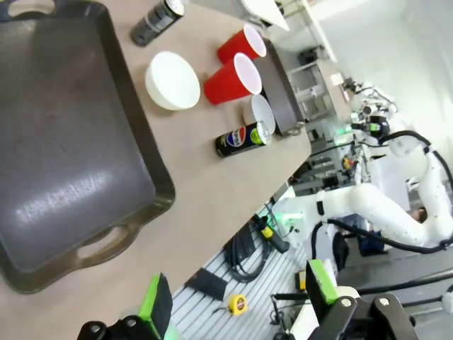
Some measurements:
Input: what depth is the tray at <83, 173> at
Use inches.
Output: Looks like 12.2 in.
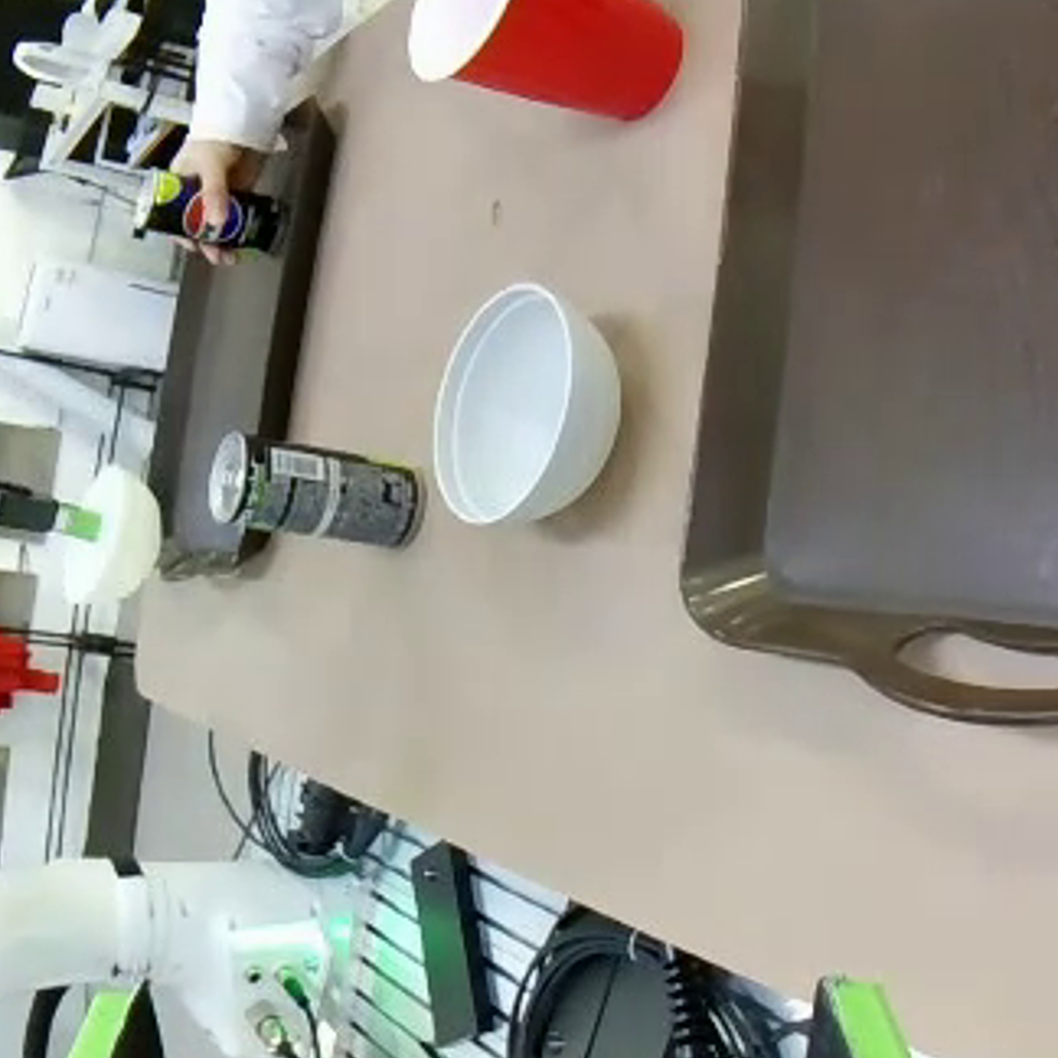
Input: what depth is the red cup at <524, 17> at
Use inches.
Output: Looks like 18.0 in.
